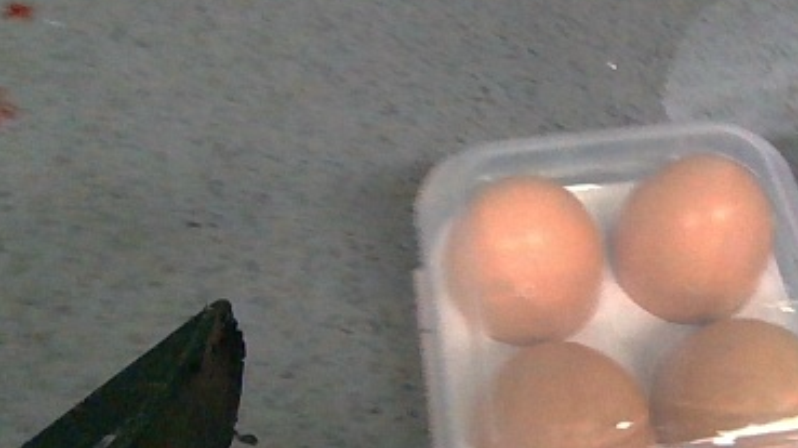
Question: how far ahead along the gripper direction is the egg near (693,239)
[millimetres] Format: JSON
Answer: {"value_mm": 100}

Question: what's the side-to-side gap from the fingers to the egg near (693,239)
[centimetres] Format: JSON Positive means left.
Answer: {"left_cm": -3.6}

